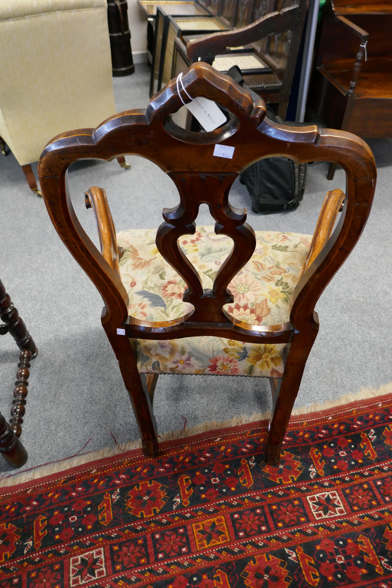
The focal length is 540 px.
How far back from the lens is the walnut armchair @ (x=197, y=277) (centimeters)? 121.9 centimeters
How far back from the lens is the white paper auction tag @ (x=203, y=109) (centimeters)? 97.0 centimeters
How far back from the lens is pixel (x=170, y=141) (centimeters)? 98.2 centimeters
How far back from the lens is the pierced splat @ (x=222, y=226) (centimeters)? 110.0 centimeters
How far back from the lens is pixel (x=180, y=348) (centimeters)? 141.6 centimeters
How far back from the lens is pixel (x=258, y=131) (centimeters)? 95.8 centimeters
